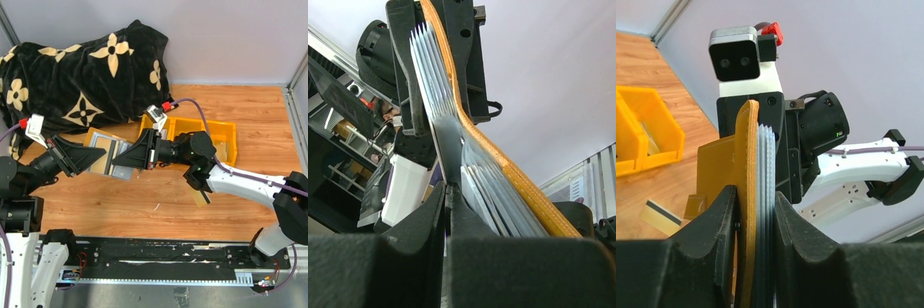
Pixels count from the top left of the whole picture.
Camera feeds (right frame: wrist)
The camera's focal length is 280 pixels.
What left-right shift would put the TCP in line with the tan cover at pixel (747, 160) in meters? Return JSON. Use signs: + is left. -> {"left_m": 0.004}
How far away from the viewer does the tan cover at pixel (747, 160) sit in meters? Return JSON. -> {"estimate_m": 0.120}
